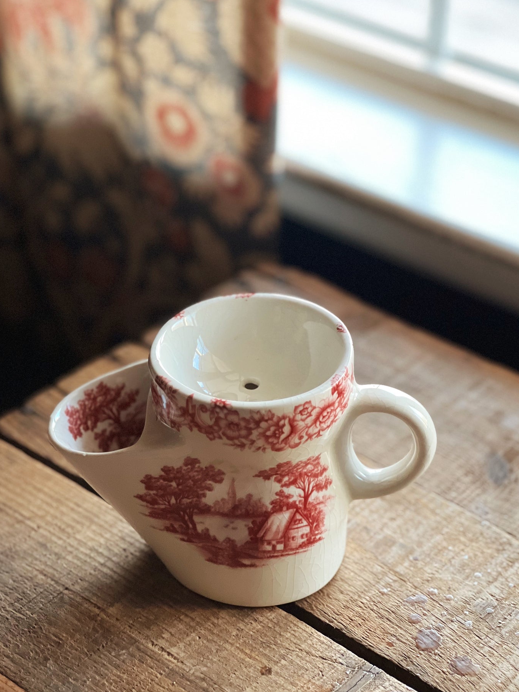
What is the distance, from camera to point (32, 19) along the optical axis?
101cm

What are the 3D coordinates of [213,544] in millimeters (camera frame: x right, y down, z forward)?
(-26, 112, 460)

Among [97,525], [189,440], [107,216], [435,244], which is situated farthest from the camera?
[107,216]

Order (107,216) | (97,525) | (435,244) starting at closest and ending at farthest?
(97,525)
(435,244)
(107,216)

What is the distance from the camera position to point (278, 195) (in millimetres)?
927

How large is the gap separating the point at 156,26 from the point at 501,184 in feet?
1.38

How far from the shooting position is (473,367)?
0.70 m

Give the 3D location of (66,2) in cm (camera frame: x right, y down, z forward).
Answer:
(-23, -41, 97)

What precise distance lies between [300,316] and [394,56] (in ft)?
2.39

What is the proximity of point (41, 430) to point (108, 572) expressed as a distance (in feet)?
0.51

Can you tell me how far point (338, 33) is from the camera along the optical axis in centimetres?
115

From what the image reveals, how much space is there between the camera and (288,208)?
1.04m

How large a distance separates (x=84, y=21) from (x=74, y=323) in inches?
18.4

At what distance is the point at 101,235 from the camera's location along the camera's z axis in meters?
1.13

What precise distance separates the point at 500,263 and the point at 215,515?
0.52 meters

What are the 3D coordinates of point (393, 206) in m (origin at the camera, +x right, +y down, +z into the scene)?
(0.15, -0.15, 0.90)

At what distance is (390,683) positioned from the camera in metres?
0.45

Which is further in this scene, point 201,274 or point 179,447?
point 201,274

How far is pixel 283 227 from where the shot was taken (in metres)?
1.06

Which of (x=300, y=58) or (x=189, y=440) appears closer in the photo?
(x=189, y=440)

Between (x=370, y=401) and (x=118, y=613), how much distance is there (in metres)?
0.20

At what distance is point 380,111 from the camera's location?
106cm

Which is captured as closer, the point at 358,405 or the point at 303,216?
the point at 358,405
